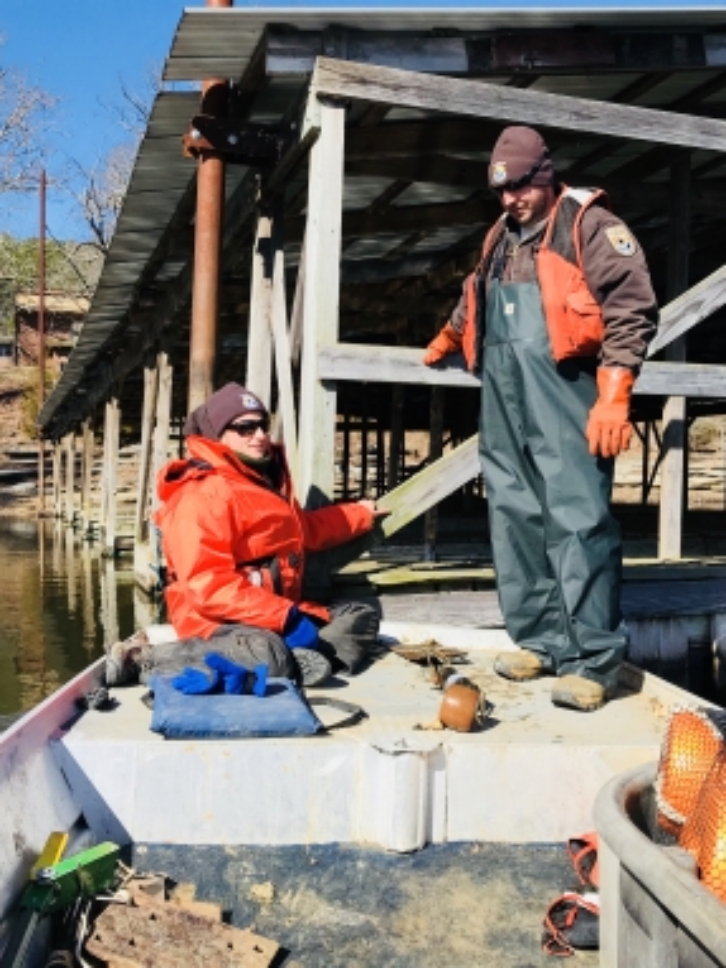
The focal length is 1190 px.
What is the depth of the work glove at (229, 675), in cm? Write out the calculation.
Opposite edges: (203, 661), (248, 686)
True span ≈ 16.4 cm
Span in pixels = √((248 - 203)² + (686 - 661)²) = 51 px
Distance from the camera = focal length × true span / span in pixels = 1190 × 16.4 / 51 = 382.7 cm
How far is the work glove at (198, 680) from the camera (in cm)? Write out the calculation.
Opposite edges: (171, 680), (219, 680)
True span ≈ 15.0 cm
Span in pixels = 219 - 171 = 48 px
Distance from the camera = focal length × true span / span in pixels = 1190 × 15.0 / 48 = 371.9 cm
